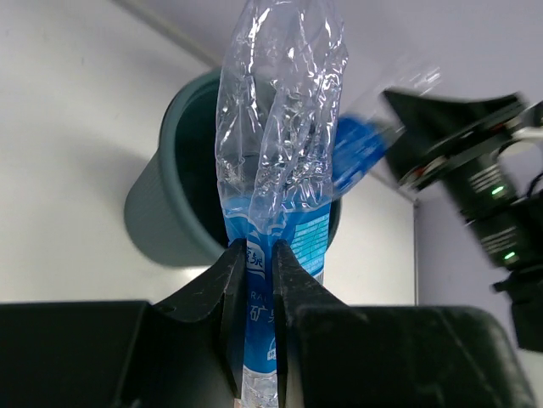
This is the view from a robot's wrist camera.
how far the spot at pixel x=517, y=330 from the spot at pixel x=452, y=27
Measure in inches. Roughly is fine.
19 in.
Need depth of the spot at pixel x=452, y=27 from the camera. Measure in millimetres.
535 mm.
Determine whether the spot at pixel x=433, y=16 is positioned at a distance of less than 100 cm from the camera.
Yes.
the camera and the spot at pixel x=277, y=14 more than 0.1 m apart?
Yes.
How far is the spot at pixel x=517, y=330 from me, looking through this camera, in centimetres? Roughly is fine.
30 cm.
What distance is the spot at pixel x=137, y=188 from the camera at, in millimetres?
418 mm.
